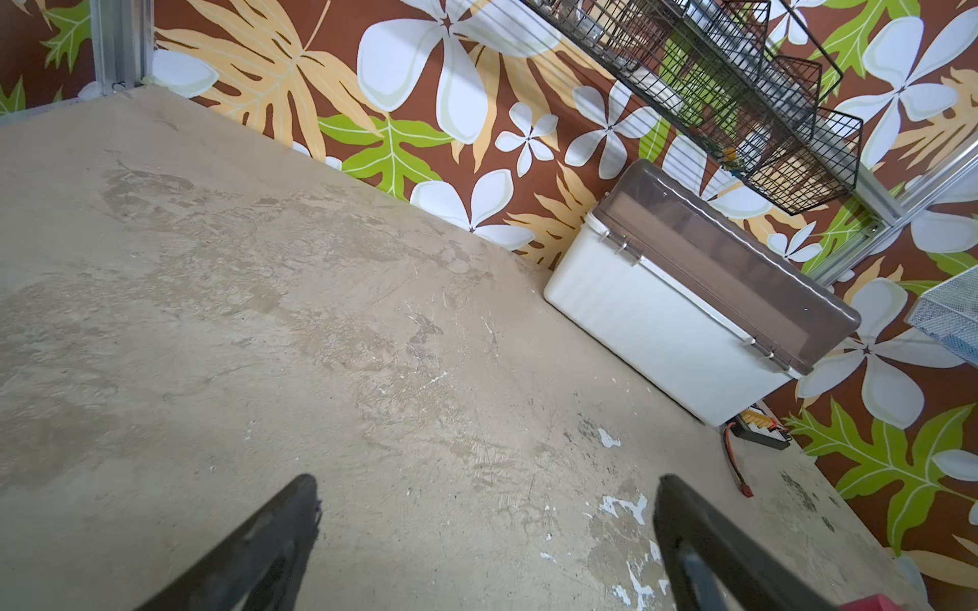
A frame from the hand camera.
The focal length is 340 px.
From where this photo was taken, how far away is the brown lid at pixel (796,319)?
16.3 inches
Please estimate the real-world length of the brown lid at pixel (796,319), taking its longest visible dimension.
12.5 inches
